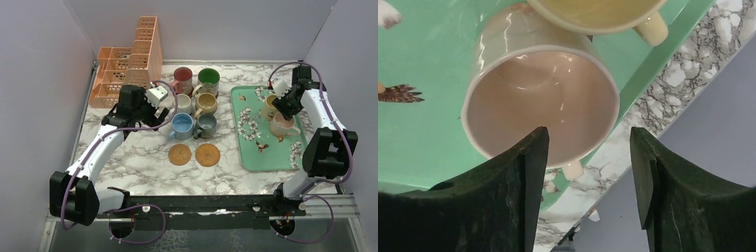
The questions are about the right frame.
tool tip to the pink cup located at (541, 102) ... 90 mm
